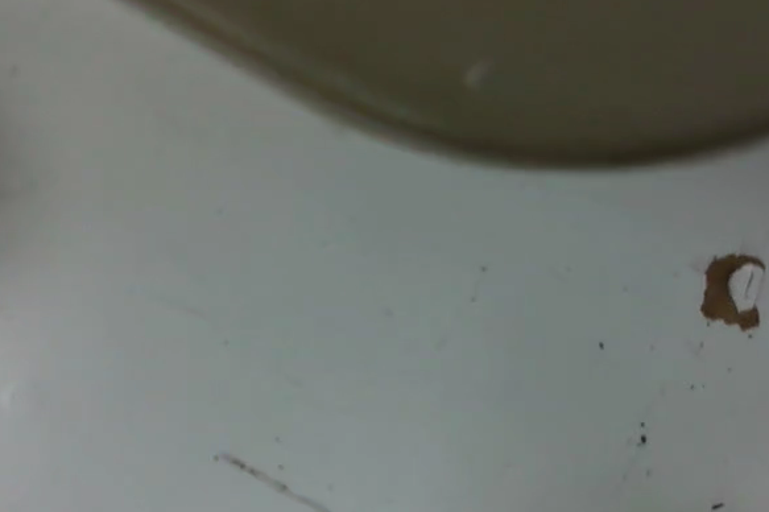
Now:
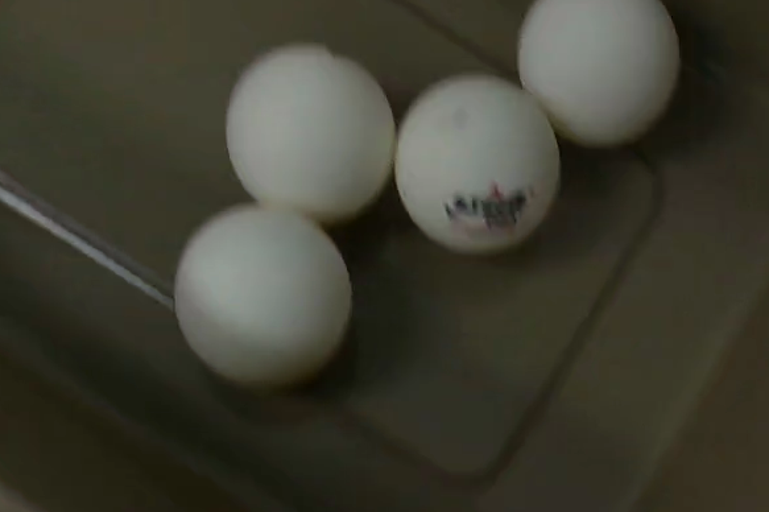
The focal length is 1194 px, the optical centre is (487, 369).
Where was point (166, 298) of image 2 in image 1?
out of view
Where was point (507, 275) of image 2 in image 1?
out of view
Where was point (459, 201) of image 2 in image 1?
out of view
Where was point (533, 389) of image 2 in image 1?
out of view
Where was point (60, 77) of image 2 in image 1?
out of view
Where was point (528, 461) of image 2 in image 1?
out of view
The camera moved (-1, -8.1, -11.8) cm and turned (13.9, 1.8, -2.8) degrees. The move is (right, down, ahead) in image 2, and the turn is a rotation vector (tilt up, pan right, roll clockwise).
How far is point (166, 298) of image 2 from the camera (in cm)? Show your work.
Match in image 1: out of view, so can't triangulate
Depth by eye: about 29.1 cm
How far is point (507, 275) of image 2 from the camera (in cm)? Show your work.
Match in image 1: out of view, so can't triangulate
Depth by eye: about 29.9 cm
